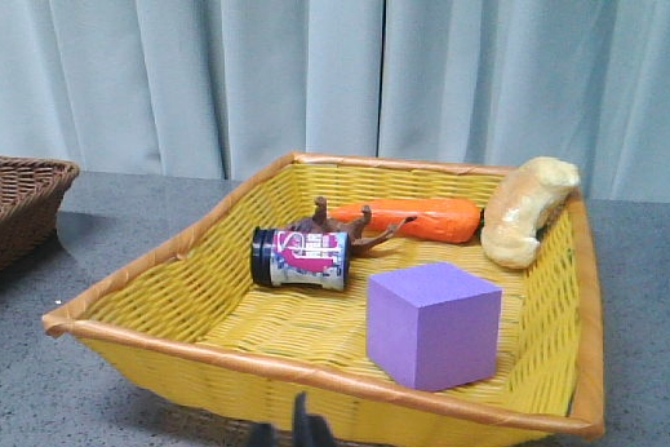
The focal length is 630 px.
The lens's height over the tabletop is 25.8 centimetres.
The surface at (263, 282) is 1.7 centimetres above the tabletop.
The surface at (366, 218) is 3.7 centimetres above the tabletop.
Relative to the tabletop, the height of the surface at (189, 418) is 0.0 centimetres.
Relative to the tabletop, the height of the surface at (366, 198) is 3.7 centimetres.
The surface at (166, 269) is 5.7 centimetres above the tabletop.
